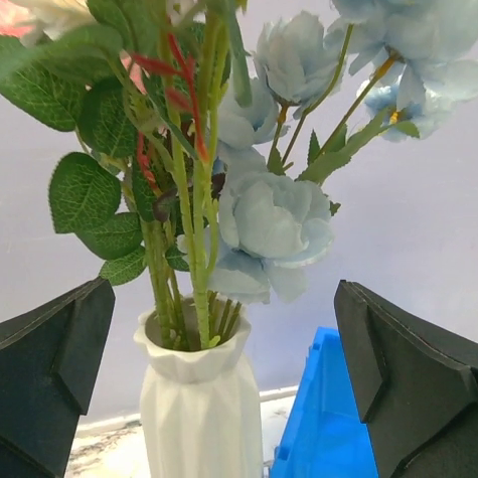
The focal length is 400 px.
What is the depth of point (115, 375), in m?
0.458
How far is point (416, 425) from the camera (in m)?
0.087
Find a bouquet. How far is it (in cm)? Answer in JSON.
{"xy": [167, 190], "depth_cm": 17.8}
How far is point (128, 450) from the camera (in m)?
0.431
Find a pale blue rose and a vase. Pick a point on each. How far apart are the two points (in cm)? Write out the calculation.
Pale blue rose: pixel (294, 57), depth ≈ 17.9 cm
Vase: pixel (200, 396), depth ≈ 22.0 cm
Gap across the image ≈ 17.7 cm
Depth gap = 22.0 - 17.9 = 4.1 cm
Distance = √(gap across the image² + depth gap²) = √(17.7² + 4.1²) = 18.2 cm
